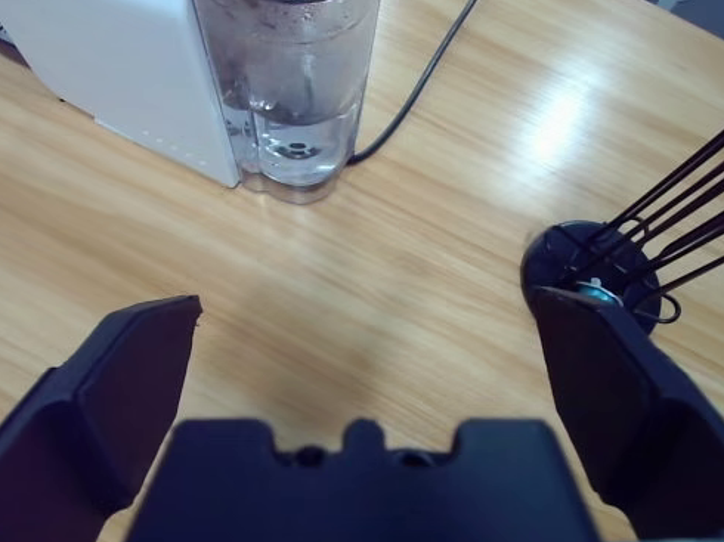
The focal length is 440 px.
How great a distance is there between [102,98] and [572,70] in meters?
0.407

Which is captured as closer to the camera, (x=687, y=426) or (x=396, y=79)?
(x=687, y=426)

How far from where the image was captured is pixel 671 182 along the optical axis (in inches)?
10.58

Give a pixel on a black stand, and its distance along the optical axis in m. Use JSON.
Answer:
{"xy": [596, 279], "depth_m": 0.332}

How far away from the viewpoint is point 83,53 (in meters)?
0.289

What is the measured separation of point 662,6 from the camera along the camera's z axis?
1.458 metres

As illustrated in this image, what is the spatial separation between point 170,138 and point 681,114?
18.07 inches

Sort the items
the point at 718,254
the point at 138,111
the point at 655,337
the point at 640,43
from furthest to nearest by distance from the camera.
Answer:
1. the point at 640,43
2. the point at 718,254
3. the point at 655,337
4. the point at 138,111

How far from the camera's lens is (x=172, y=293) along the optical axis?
1.019 feet

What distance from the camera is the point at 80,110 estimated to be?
363mm

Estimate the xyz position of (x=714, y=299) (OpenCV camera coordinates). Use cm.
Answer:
(29.1, 2.3, 35.8)

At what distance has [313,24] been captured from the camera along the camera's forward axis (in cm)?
21.0

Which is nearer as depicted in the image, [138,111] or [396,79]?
[138,111]

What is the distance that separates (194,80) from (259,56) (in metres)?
0.050

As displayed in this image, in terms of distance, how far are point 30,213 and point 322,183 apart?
0.699 feet

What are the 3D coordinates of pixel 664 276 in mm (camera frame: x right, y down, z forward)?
(249, 5, 362)

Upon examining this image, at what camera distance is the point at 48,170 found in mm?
339

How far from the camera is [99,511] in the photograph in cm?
7.9
